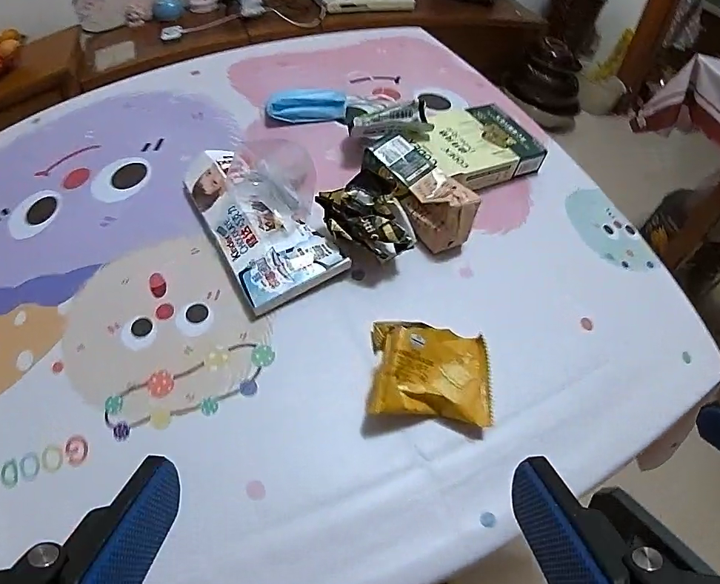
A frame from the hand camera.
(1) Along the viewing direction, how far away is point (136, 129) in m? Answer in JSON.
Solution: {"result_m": 0.449}
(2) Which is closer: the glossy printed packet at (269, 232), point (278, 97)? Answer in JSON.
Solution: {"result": "glossy printed packet at (269, 232)"}
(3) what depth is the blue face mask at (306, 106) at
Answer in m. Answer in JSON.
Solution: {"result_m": 0.454}
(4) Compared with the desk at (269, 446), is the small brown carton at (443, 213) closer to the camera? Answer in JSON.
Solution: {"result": false}
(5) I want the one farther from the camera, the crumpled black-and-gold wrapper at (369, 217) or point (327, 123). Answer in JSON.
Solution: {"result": "point (327, 123)"}
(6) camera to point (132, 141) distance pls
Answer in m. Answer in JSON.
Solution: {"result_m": 0.436}
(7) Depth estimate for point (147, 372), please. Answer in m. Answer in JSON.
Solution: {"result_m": 0.293}
